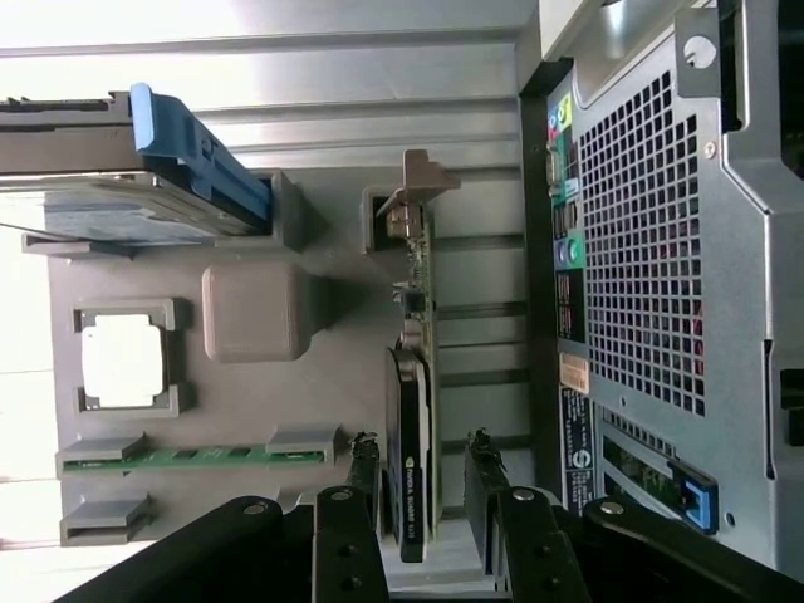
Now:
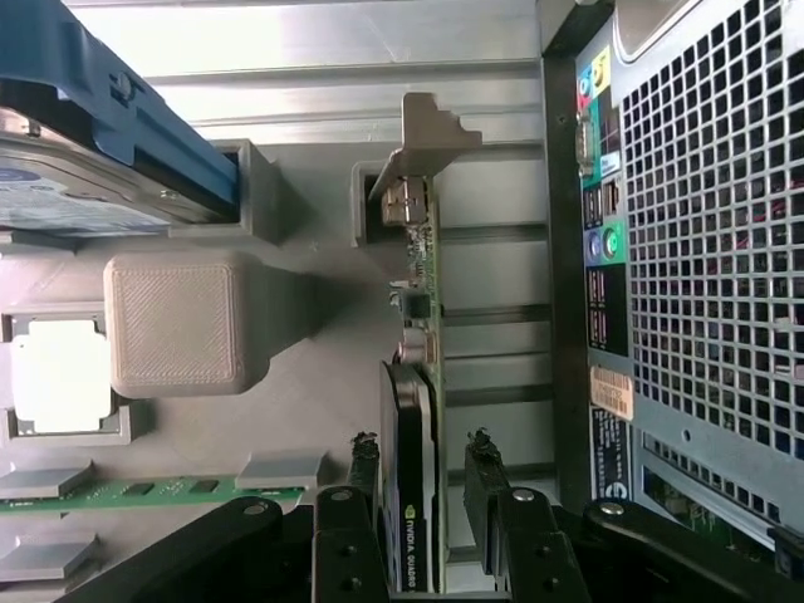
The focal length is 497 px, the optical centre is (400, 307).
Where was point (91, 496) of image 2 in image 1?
[147, 459]
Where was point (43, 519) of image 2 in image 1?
[109, 476]
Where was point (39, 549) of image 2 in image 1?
[102, 504]
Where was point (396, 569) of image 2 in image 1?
[398, 511]
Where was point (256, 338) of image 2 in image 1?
[304, 322]
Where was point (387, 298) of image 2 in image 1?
[391, 296]
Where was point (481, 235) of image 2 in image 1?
[470, 243]
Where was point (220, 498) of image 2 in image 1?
[253, 460]
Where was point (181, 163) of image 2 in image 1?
[236, 193]
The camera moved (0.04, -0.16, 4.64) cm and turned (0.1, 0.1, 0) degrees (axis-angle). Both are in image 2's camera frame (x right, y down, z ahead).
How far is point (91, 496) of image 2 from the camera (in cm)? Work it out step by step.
In image 1: (147, 459)
Lens distortion: small
With the camera's turn undone = (147, 459) rotated by (-0.1, -0.1, 0) degrees = (146, 460)
Shift in x = 146 − 91 = 55 px
Pixels from centre = 146 − 400 = -254 px
Depth = (focal length × move right − pixels from centre × move ahead) / shift = (497 × 0.04 − (-254) × 4.64) / 55 = (19.88 − (-1178.56)) / 55 = 1198.44 / 55 = 21.8 cm
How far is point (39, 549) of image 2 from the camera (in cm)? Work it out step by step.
In image 1: (102, 504)
Lens distortion: small
With the camera's turn undone = (102, 504) rotated by (-0.1, -0.1, 0) degrees = (101, 505)
Shift in x = 101 − 39 = 62 px
Pixels from centre = 101 − 400 = -299 px
Depth = (focal length × move right − pixels from centre × move ahead) / shift = (497 × 0.04 − (-299) × 4.64) / 62 = (19.88 − (-1387.36)) / 62 = 1407.24 / 62 = 22.7 cm
